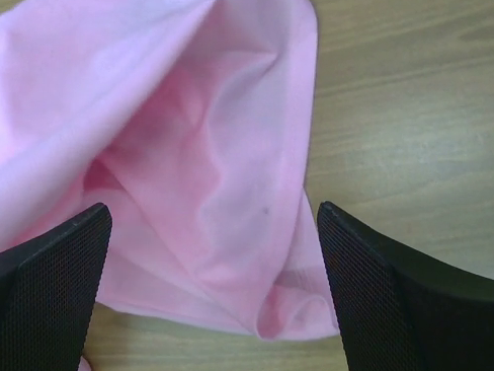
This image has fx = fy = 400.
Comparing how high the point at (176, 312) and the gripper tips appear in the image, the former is lower.
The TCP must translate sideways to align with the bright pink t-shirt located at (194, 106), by 14 millimetres to the left.
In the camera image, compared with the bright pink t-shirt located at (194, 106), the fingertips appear lower.
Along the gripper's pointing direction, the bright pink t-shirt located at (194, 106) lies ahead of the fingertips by 112 millimetres.
